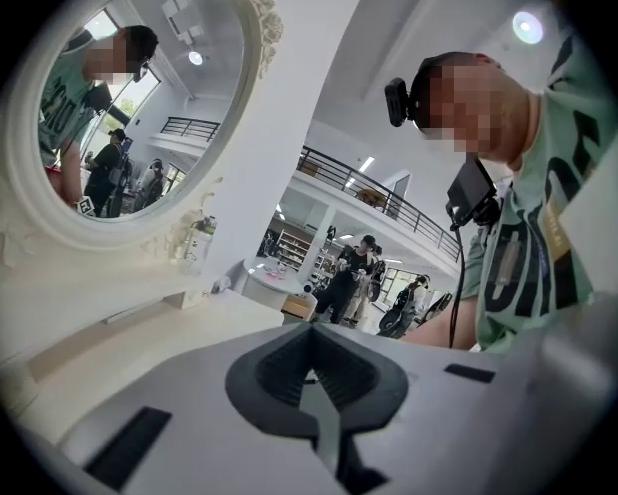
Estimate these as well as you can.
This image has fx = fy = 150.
The estimated depth of the surface at x=327, y=118 from the camera is 13.6 feet.
distance from the surface at x=293, y=236 to the surface at x=327, y=118 is roughly 14.0 feet
Of the surface at x=293, y=236 and the surface at x=270, y=279, the one with the larger depth is the surface at x=293, y=236.
